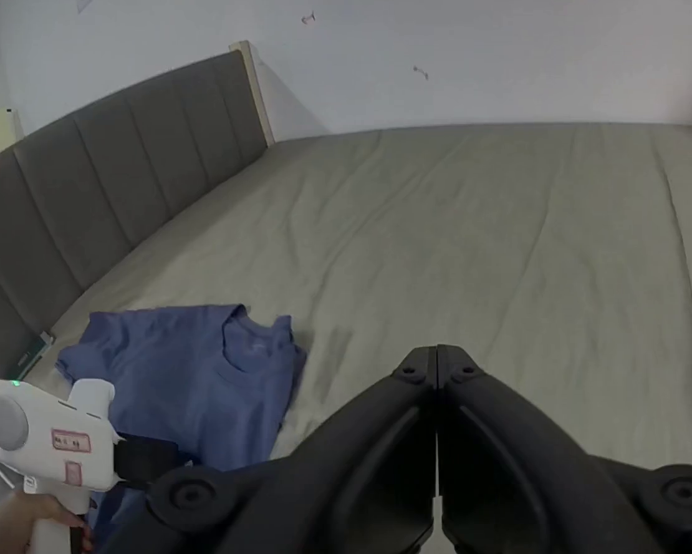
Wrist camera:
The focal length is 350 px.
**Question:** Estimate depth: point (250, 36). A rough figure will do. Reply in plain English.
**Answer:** I'd estimate 101 centimeters.

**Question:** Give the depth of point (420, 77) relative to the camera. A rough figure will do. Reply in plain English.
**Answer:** It's about 88 centimeters away.

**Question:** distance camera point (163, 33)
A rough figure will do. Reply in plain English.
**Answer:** Roughly 113 centimeters from the viewpoint.

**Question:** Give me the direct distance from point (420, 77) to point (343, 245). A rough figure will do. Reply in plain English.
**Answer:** About 64 centimeters apart.

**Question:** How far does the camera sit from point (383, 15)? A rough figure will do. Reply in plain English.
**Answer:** Maybe 80 centimeters.

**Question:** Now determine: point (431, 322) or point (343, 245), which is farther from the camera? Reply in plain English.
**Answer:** Point (343, 245) is further away.

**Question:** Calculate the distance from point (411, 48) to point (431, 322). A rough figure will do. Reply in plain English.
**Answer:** The distance is about 82 centimeters.

